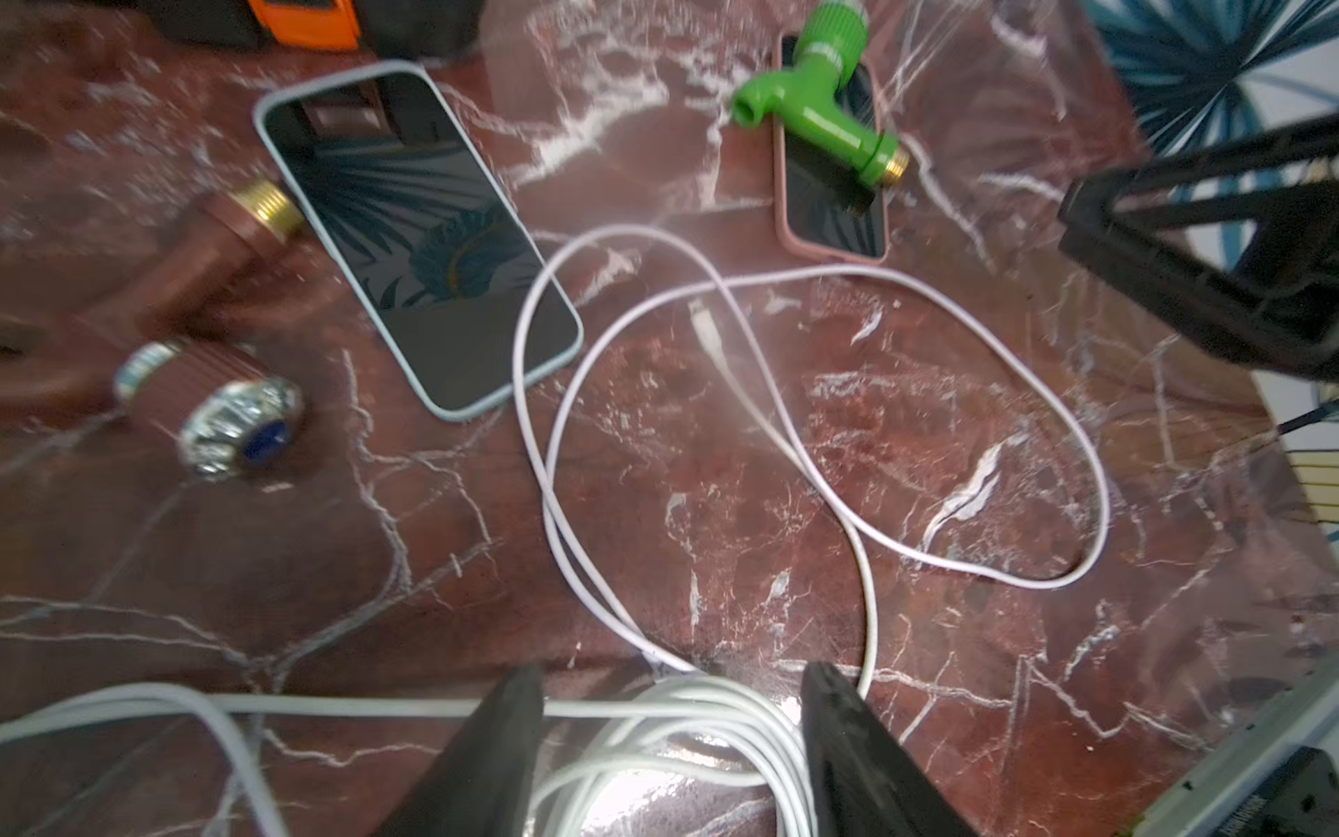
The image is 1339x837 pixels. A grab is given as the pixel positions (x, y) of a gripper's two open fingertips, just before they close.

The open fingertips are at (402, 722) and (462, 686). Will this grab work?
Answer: No

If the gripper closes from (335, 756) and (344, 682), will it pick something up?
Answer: No

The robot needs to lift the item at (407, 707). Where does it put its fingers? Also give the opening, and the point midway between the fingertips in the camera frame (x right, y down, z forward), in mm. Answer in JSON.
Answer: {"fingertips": [[425, 747], [435, 662]], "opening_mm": 26, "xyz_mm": [-87, 99, 172]}

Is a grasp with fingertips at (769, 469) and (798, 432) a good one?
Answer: No

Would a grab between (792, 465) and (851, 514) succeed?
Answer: No

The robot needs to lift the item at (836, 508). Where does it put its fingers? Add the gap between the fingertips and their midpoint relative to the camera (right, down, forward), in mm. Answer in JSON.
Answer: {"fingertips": [[818, 524], [846, 488]], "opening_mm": 26, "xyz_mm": [84, 43, 240]}

